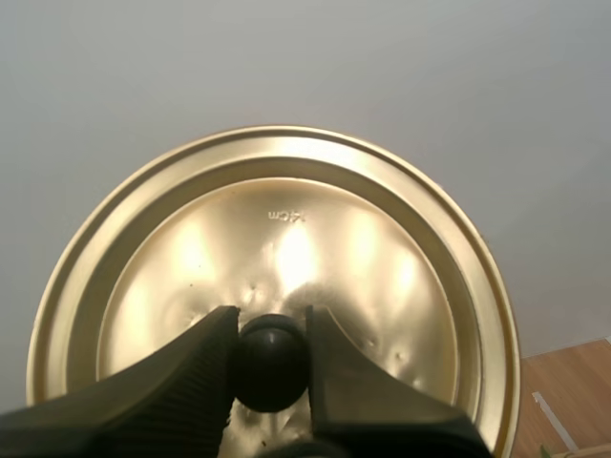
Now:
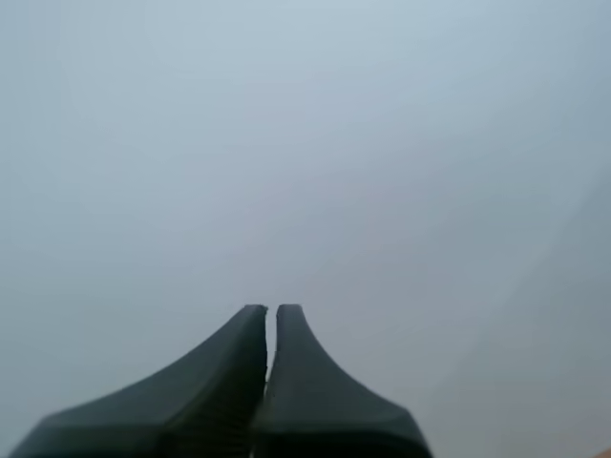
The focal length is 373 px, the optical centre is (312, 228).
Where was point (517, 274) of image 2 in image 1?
[542, 188]
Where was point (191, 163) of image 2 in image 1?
[252, 27]
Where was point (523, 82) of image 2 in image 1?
out of view
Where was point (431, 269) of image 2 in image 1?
[463, 170]
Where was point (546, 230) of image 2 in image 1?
[584, 149]
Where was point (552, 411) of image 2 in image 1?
[533, 312]
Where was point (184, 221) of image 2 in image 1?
[239, 88]
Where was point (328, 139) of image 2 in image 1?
[393, 20]
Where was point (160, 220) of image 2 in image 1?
[217, 84]
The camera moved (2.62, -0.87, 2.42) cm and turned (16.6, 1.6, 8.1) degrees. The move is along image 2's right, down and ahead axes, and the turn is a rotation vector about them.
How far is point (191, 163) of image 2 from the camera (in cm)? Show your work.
In image 1: (252, 27)
Lens distortion: small
Without the rotation = (252, 27) rotated by (-16.6, -1.6, -8.1) degrees = (230, 159)
Shift in x = 230 − 191 = 39 px
Pixels from centre = 230 − 312 = -82 px
Depth = (focal length × move right − pixels from centre × move ahead) ÷ shift = (373 × 2.62 − (-82) × 2.42) ÷ 39 = (977.26 − (-198.44)) ÷ 39 = 1175.7 ÷ 39 = 30.1 cm
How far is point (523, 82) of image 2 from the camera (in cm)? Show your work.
In image 1: out of view, so can't triangulate
Depth ≈ 35.5 cm
